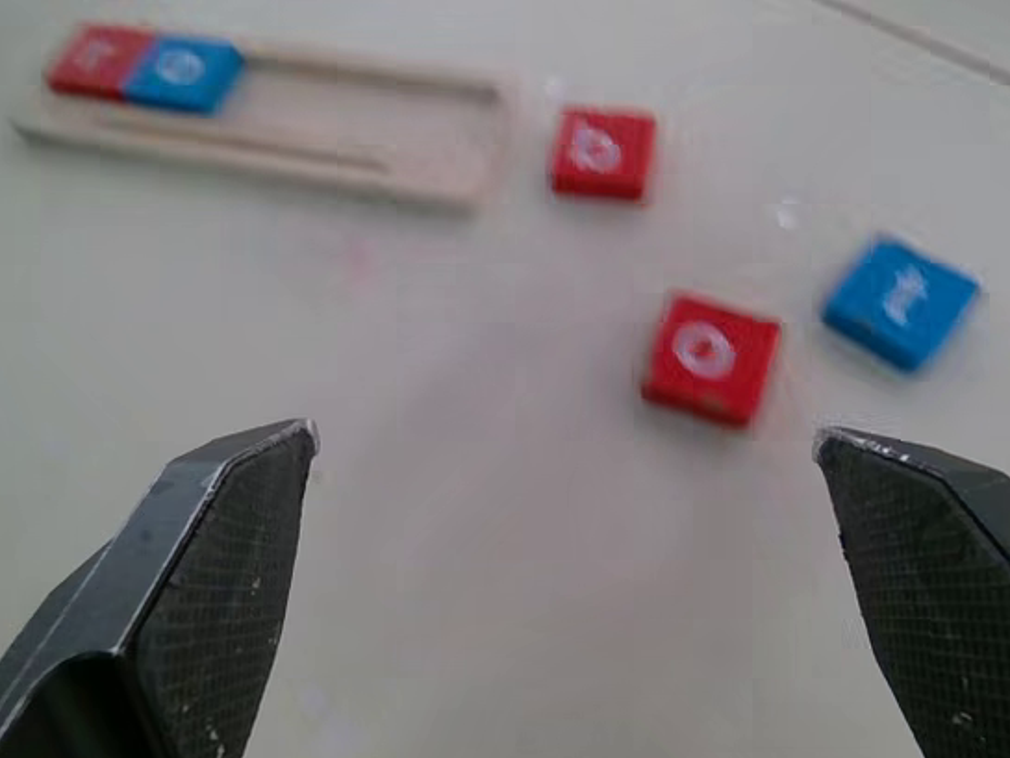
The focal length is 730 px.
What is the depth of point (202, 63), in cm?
25.9
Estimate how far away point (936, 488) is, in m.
0.074
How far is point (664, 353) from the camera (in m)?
0.190
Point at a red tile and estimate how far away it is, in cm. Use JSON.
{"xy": [714, 351], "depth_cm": 18.9}
